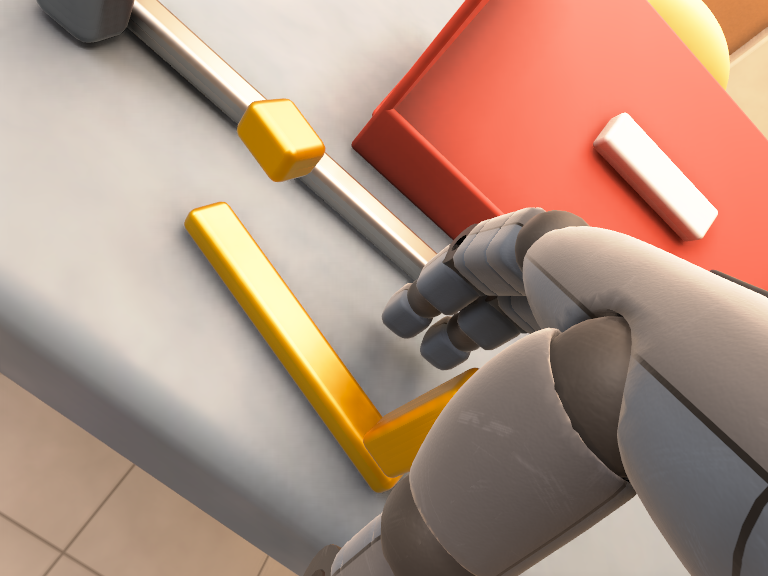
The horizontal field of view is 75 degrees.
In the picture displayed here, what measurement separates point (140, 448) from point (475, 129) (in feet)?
0.74

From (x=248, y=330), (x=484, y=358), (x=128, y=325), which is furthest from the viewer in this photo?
(x=484, y=358)

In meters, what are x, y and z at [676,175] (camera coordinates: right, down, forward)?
(0.175, -0.067, 0.298)

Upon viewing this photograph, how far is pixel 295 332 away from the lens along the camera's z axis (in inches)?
6.29

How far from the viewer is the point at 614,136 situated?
28.7cm

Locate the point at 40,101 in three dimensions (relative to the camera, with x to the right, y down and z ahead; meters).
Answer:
(-0.109, -0.059, 0.158)

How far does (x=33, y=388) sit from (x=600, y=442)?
0.16m

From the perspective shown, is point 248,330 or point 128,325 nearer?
point 128,325

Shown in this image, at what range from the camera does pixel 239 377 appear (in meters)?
0.15

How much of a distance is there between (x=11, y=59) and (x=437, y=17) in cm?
34.4

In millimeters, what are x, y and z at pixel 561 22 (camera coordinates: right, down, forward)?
(106, -158, 296)

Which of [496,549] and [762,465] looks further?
[496,549]

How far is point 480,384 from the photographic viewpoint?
3.05 inches

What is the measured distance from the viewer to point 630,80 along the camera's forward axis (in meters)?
0.31

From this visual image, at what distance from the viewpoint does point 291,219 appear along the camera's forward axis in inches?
7.80

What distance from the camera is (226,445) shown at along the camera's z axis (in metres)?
0.14

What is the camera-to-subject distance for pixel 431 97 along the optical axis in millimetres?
272

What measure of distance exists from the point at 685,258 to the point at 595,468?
0.30 meters

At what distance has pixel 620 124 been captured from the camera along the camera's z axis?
289mm

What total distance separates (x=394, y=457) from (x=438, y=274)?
5.7 centimetres

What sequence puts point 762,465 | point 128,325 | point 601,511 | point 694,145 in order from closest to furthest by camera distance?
point 762,465 → point 601,511 → point 128,325 → point 694,145

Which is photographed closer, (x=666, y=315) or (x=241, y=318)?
(x=666, y=315)

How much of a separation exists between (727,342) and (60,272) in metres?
0.15
